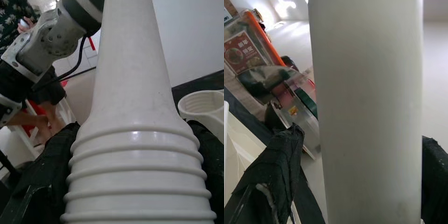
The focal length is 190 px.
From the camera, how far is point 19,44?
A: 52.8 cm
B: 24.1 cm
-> B
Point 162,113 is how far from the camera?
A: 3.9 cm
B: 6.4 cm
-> B
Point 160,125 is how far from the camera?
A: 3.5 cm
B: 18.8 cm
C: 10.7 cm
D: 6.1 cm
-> D
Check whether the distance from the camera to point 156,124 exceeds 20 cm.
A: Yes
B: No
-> B
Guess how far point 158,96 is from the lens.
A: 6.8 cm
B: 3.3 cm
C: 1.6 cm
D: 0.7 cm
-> A
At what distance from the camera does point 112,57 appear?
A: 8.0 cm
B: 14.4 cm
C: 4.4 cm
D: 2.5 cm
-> A
